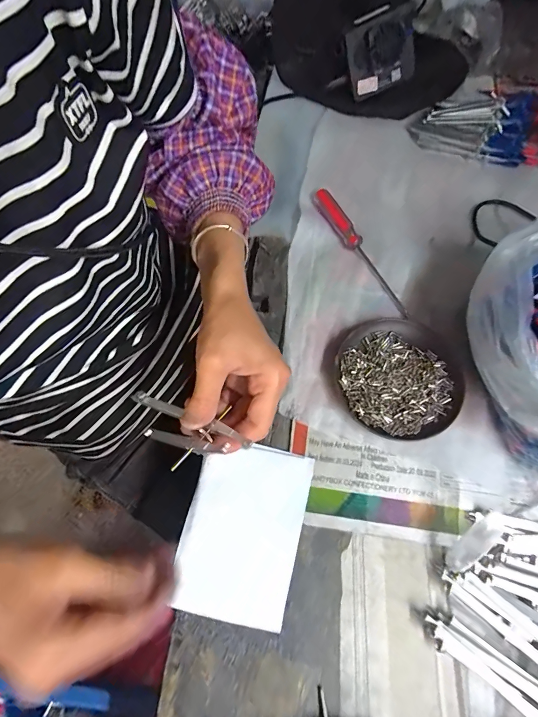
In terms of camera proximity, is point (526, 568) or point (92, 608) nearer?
point (92, 608)

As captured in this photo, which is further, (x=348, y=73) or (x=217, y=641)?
(x=348, y=73)

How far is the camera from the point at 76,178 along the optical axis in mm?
213

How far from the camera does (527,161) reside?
0.46 m

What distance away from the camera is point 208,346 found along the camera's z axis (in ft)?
0.80

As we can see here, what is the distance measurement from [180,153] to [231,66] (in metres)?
0.08

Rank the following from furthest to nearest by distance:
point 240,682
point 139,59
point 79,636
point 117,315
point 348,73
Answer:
1. point 348,73
2. point 117,315
3. point 240,682
4. point 139,59
5. point 79,636

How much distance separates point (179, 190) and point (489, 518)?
39.3cm

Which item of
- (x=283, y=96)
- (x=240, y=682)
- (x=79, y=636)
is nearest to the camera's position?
(x=79, y=636)

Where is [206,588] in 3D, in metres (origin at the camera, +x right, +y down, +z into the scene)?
(-0.050, 0.182, 0.283)

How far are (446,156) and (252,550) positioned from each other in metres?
0.52

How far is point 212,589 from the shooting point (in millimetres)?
283

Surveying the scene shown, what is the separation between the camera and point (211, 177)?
1.027ft

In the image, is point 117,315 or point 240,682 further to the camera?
point 117,315

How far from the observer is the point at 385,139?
483 mm

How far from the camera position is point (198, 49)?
0.886ft

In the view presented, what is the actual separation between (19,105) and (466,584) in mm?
418

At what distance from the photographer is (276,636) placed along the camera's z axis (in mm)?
273

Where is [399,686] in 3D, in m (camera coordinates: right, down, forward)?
(0.096, 0.240, 0.262)

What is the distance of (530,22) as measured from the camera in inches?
25.46

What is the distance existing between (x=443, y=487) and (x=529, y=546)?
0.239 feet

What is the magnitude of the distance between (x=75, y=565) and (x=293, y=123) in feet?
1.71

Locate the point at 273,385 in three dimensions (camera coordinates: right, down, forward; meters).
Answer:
(0.003, 0.019, 0.252)
